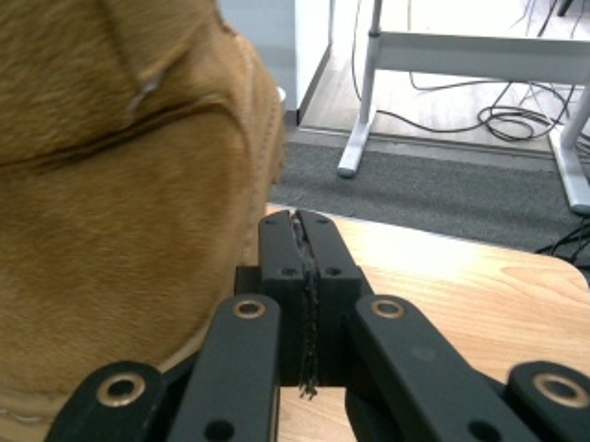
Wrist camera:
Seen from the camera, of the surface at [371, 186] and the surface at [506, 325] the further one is the surface at [371, 186].
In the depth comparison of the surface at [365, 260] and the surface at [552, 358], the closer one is the surface at [552, 358].
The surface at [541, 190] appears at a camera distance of 4.7 feet.
